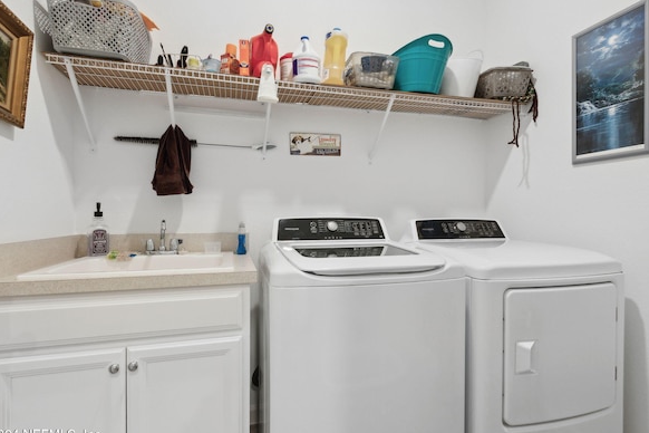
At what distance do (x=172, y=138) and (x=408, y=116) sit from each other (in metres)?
1.43

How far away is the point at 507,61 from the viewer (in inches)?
80.7

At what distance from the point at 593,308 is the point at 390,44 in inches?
71.7

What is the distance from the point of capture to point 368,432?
45.0 inches

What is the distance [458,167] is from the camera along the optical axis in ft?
7.33

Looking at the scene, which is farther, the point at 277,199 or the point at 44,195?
the point at 277,199

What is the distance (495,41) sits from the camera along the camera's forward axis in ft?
7.09

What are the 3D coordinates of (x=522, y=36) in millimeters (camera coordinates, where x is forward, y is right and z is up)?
(1936, 1193, 1085)

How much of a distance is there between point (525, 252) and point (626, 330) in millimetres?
582

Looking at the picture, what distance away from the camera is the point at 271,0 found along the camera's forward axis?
6.26 feet

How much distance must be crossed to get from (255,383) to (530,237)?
1763mm

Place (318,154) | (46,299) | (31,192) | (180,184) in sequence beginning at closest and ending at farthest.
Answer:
(46,299)
(31,192)
(180,184)
(318,154)

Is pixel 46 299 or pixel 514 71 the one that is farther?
pixel 514 71

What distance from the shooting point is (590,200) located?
153 cm

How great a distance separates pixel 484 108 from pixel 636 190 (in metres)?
0.86

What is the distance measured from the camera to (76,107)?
172 cm

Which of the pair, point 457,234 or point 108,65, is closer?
point 108,65

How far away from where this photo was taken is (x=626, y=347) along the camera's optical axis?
1400 millimetres

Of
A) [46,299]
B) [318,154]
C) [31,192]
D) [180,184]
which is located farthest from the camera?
[318,154]

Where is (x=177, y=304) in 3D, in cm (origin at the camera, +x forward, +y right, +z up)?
(122, -54, -32)

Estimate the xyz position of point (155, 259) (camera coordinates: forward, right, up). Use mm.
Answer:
(1636, -831, -212)

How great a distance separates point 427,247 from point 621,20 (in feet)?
4.21

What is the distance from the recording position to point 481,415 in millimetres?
1189
